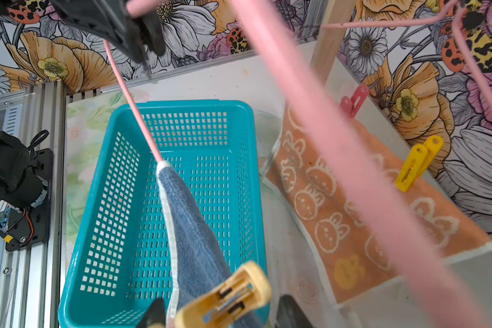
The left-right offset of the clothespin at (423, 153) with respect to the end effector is 17.4 cm right.
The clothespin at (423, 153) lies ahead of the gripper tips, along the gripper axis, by 14.3 cm.
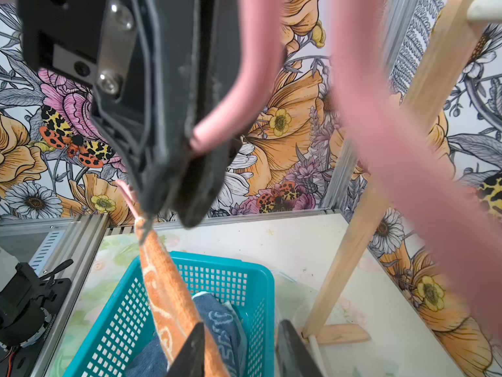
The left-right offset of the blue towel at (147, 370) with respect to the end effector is 14.4 cm left.
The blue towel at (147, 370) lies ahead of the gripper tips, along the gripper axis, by 12.5 cm.
